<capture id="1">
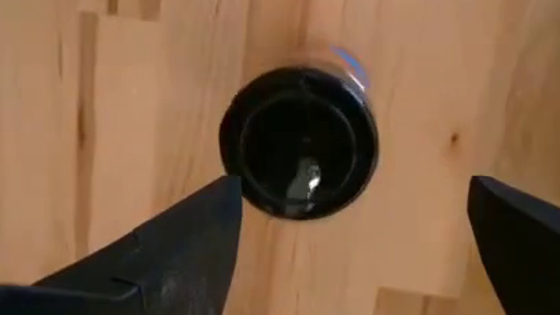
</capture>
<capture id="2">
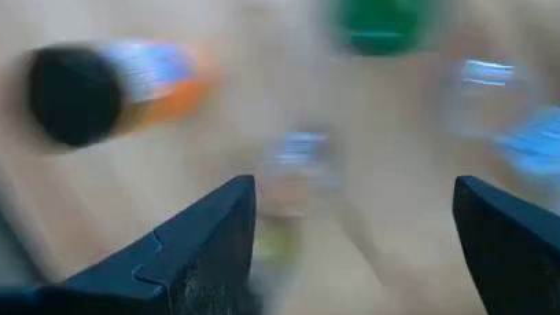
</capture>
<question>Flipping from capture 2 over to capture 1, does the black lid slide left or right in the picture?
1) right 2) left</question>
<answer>1)</answer>
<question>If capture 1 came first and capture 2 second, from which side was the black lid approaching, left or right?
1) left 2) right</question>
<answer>2)</answer>
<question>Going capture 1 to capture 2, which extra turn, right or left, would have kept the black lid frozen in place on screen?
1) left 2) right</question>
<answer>1)</answer>
